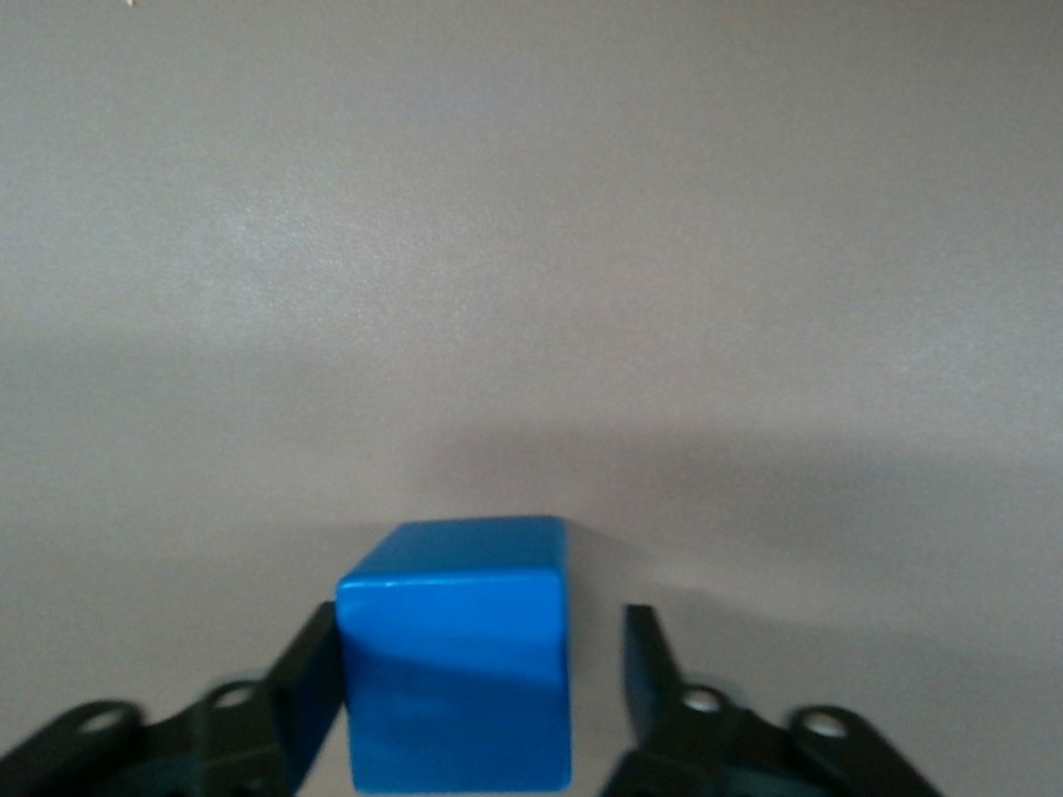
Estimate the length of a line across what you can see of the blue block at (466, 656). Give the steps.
Real size ≈ 4.8 cm
Edges: (342, 659), (568, 654)
Size in the image = √((568 - 342)² + (659 - 654)²) = 226 px
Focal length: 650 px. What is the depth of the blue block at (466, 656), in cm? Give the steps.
Depth = focal length × real size / size in the image = 650 × 4.8 / 226 = 13.8 cm
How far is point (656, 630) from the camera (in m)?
0.14
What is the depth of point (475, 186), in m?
0.18
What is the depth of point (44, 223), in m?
0.18
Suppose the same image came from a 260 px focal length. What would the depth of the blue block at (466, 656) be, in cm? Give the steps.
Depth = focal length × real size / size in the image = 260 × 4.8 / 226 = 5.5 cm
